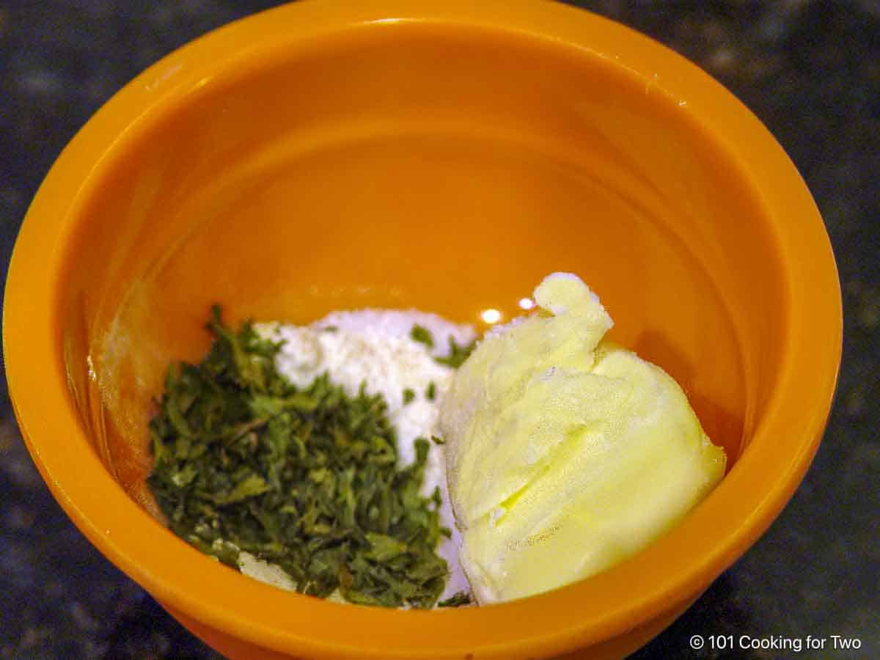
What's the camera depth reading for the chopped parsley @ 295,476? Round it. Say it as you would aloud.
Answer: Twenty-two centimetres
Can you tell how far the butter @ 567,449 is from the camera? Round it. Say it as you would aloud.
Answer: Twenty centimetres
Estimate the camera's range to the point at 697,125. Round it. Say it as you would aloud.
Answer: Twenty-one centimetres
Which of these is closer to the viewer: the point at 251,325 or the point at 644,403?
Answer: The point at 644,403
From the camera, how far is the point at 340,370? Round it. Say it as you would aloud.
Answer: Twenty-four centimetres
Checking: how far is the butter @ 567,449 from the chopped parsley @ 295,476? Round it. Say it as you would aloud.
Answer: Five centimetres
